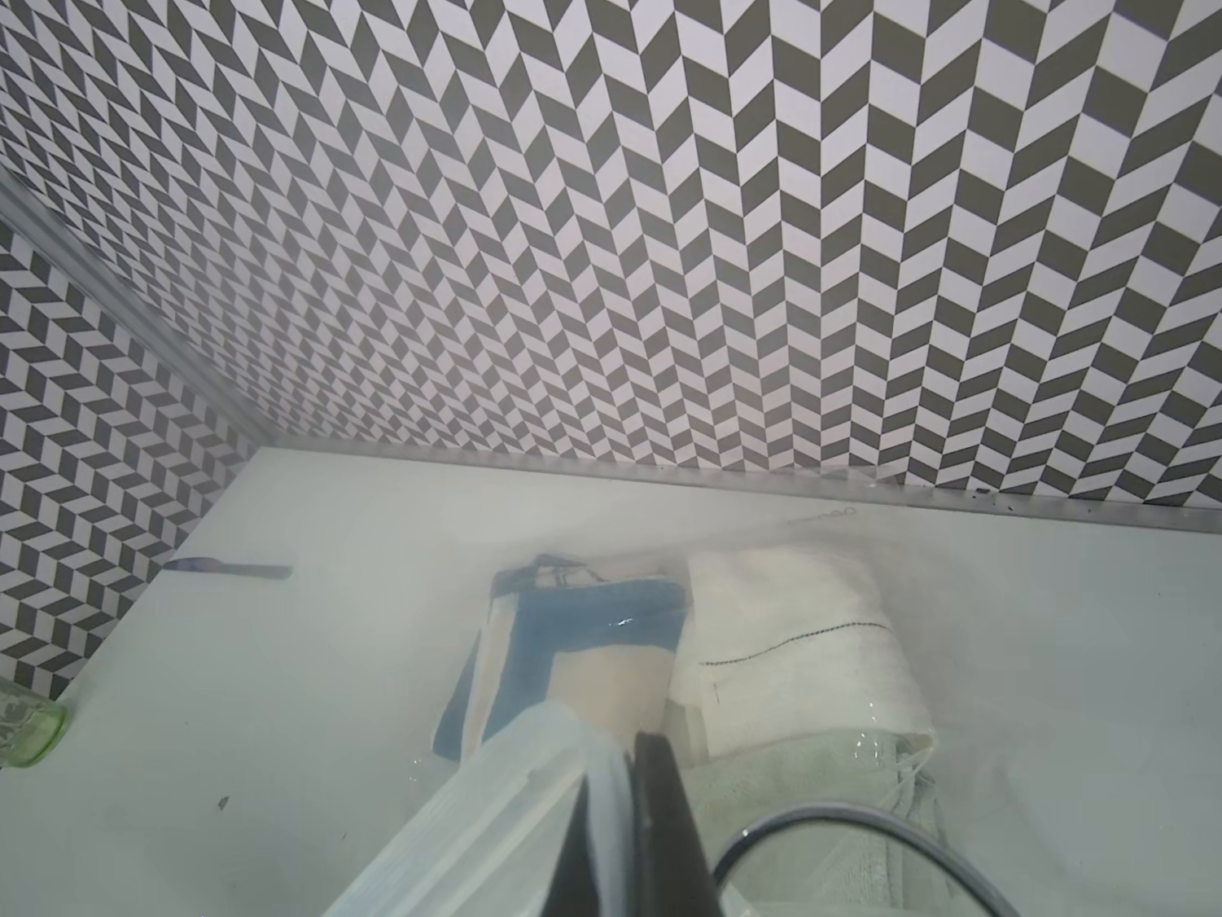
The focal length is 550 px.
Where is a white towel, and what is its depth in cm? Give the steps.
Pixel: (802, 667)
Opposite edges: (805, 546), (815, 734)
Apparent span = sqrt((815 - 805)**2 + (734 - 546)**2) = 188 px
Real span ~ 13.1 cm
Distance = focal length * real span / apparent span = 550 * 13.1 / 188 = 38.3 cm
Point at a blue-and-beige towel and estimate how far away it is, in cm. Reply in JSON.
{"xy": [580, 637], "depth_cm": 43.8}
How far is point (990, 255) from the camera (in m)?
0.31
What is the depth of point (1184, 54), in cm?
22.2
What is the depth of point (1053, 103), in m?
0.25
